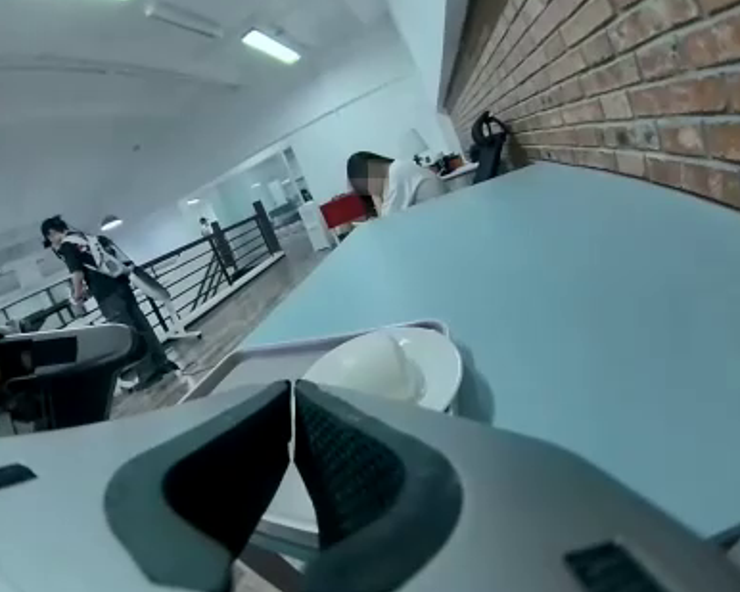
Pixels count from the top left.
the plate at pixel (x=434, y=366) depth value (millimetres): 278
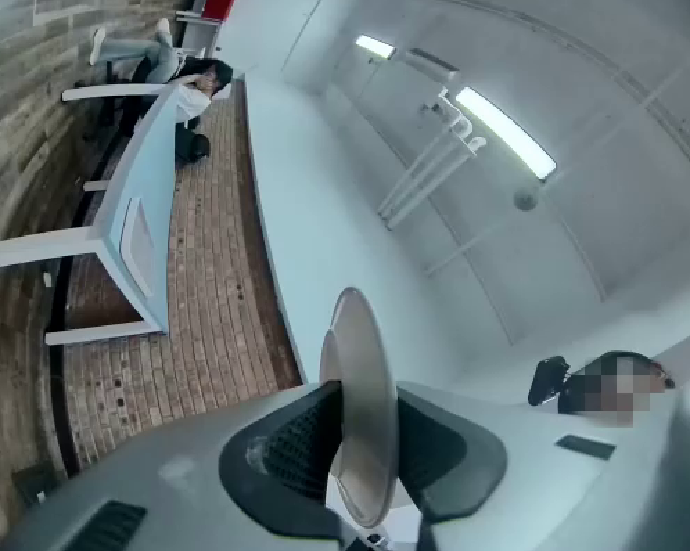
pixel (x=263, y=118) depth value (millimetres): 2305
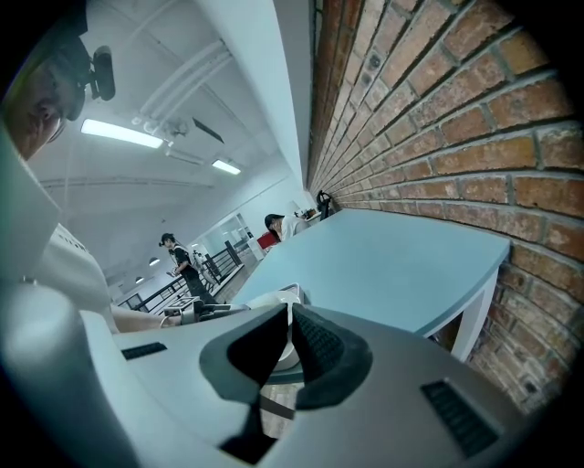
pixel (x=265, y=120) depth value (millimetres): 2504
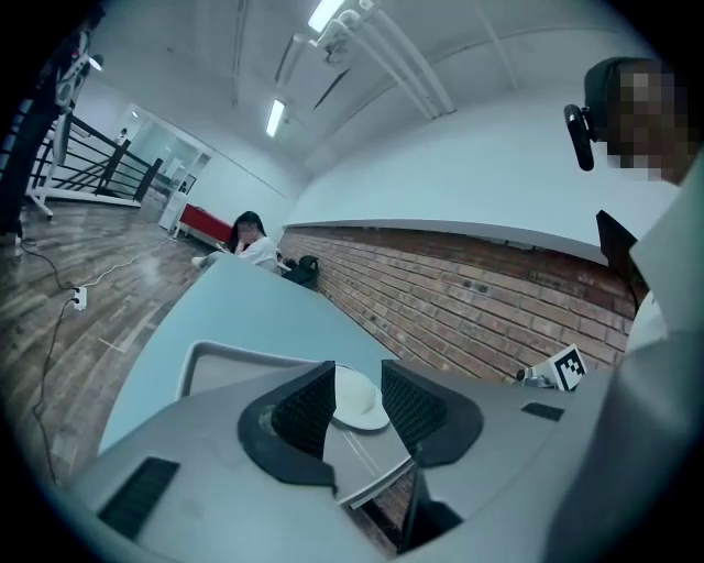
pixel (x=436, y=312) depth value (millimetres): 717
